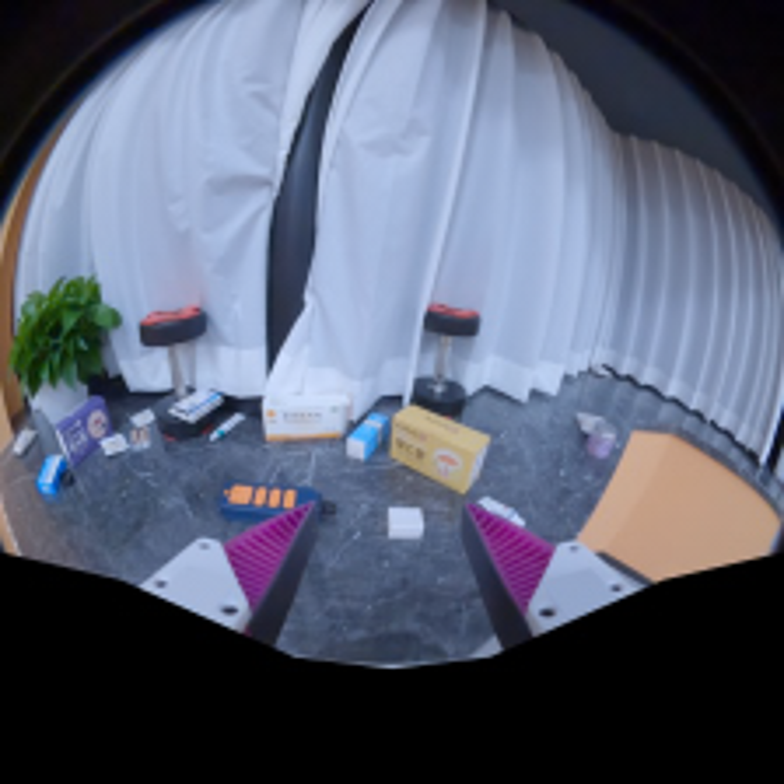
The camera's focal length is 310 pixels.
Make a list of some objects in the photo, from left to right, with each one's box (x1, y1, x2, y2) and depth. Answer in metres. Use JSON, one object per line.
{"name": "dumbbell", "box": [140, 304, 224, 441], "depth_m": 0.474}
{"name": "blue white box", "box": [168, 388, 224, 424], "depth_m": 0.556}
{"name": "blue orange power strip", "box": [220, 483, 332, 522], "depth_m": 0.407}
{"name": "small white box", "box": [262, 396, 350, 441], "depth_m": 0.630}
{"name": "white curtain", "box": [266, 0, 620, 416], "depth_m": 0.555}
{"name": "blue white box", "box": [346, 413, 392, 462], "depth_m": 0.636}
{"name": "yellow box", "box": [388, 406, 490, 494], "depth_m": 0.537}
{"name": "small white box", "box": [388, 508, 424, 539], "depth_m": 0.434}
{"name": "dumbbell", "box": [413, 304, 480, 420], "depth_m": 0.814}

